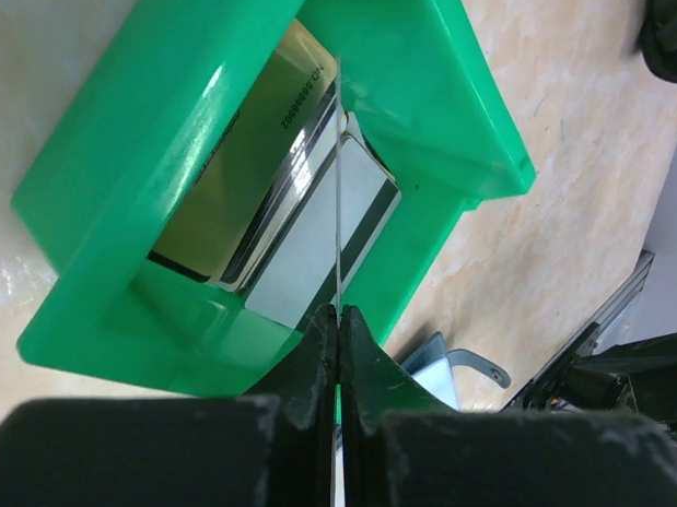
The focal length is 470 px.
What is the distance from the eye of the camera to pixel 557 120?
36.2cm

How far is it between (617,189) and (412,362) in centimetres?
36.9

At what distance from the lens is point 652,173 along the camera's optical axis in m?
0.609

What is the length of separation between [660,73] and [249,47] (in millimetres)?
433

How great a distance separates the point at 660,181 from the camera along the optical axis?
655 mm

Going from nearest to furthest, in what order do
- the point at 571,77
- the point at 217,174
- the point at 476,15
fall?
the point at 217,174 → the point at 476,15 → the point at 571,77

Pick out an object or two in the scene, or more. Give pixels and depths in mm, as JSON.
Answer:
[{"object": "silver-grey card", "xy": [316, 240], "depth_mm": 211}, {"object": "gold card", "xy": [246, 171], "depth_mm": 167}]

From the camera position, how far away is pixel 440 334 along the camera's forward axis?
1.099 feet

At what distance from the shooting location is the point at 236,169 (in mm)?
164

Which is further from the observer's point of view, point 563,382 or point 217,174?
point 563,382

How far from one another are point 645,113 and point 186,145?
0.561 metres

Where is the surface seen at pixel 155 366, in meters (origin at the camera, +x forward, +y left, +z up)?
(0.104, 0.040, -0.025)

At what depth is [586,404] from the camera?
0.582 m

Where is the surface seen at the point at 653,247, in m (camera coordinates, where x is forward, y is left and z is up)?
(0.798, -0.538, 0.010)

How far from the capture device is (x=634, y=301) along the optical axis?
0.829m

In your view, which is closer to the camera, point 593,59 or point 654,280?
point 593,59

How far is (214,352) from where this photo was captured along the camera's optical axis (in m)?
0.126

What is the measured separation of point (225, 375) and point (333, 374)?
1.82 inches
